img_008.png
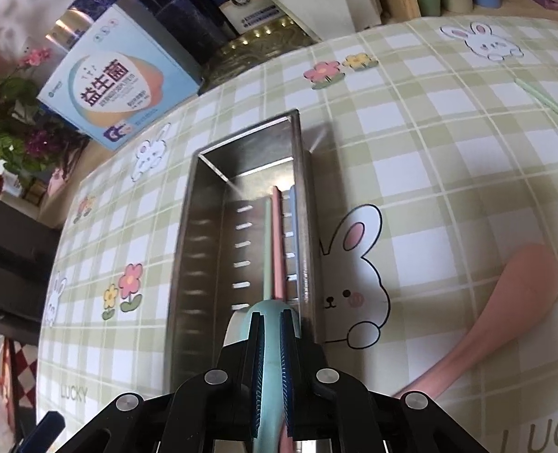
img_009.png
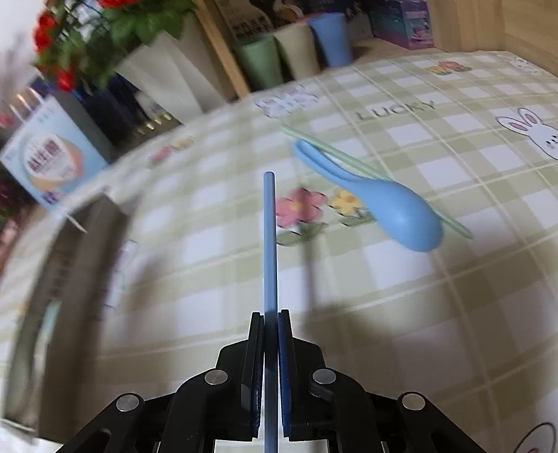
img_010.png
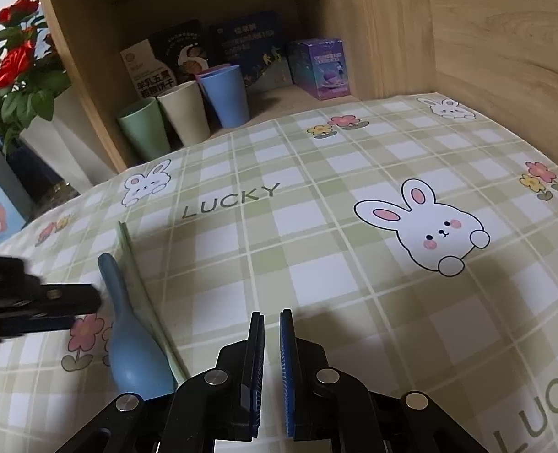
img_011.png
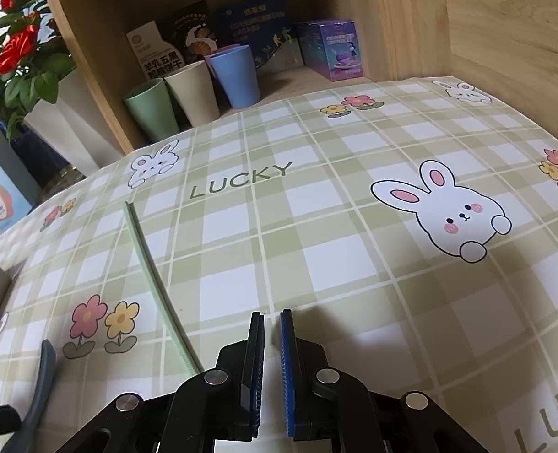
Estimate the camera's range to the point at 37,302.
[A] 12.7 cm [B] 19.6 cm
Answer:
B
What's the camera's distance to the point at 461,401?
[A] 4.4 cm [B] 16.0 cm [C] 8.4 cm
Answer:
C
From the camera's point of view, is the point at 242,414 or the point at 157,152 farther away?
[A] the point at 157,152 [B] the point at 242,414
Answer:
A
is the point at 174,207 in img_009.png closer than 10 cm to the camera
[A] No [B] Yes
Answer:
A
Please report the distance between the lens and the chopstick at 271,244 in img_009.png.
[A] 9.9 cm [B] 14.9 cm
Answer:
B
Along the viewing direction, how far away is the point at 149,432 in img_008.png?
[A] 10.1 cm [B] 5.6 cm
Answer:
B
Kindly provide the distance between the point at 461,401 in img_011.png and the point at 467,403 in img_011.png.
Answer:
0.4 cm
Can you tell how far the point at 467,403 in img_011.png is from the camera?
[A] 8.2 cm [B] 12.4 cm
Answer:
A
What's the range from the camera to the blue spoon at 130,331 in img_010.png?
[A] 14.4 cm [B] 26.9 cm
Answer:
A
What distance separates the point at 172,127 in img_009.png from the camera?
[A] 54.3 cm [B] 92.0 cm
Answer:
A
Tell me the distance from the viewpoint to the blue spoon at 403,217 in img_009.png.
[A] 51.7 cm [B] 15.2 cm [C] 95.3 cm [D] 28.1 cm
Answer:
B
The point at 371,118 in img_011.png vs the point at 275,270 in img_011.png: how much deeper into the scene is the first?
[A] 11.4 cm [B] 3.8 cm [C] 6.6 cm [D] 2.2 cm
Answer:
A
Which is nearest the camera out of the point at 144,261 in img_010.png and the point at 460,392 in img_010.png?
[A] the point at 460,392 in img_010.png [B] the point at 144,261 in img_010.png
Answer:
A
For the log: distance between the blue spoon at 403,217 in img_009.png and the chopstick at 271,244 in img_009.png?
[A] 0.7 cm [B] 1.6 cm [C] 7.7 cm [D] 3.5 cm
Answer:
C
